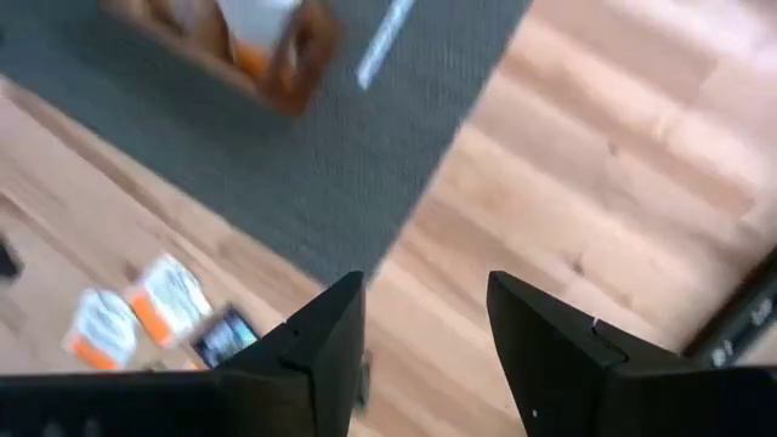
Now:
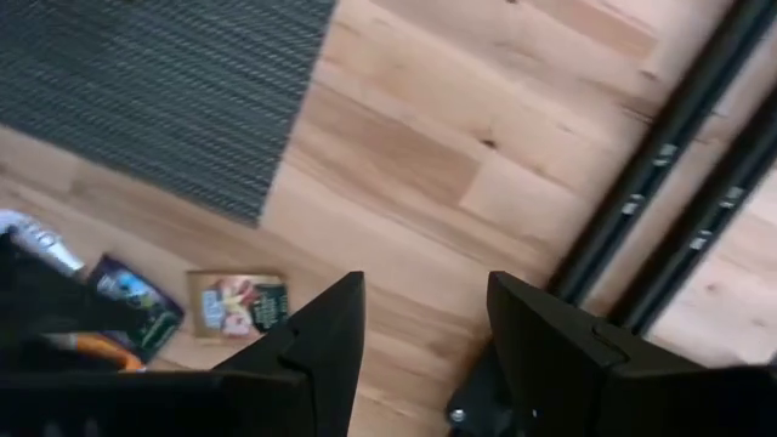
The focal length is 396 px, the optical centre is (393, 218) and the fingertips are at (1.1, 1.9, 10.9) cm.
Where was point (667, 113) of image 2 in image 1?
[764, 268]
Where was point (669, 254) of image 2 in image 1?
out of view
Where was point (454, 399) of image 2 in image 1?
out of view
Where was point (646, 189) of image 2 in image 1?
[738, 341]
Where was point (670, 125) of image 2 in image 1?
[768, 280]
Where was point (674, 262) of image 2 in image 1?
out of view
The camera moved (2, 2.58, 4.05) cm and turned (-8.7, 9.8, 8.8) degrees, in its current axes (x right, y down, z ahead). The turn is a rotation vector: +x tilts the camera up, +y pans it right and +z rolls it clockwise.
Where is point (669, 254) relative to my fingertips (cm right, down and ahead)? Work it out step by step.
Same point in image 1: out of view, so can't triangulate
Depth by eye ≈ 26.8 cm
Right of the camera ≈ 18.9 cm
Down from the camera ≈ 2.4 cm
Offset = (right, down, depth) - fingertips = (18.9, 2.4, 26.8) - (1.1, 1.9, 10.9) = (17.8, 0.5, 15.9) cm
Would the fingertips close on that exact spot? no
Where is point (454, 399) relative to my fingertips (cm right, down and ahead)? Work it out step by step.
Same point in image 1: out of view, so can't triangulate
Depth by eye ≈ 29.5 cm
Right of the camera = (x - centre x) × depth / focal length = (454 - 393) × 29.5 / 396 = 4.5 cm
Down from the camera = (y - centre y) × depth / focal length = (399 - 218) × 29.5 / 396 = 13.5 cm
Offset = (right, down, depth) - fingertips = (4.5, 13.5, 29.5) - (1.1, 1.9, 10.9) = (3.4, 11.6, 18.6) cm
Would the fingertips close on that exact spot? no
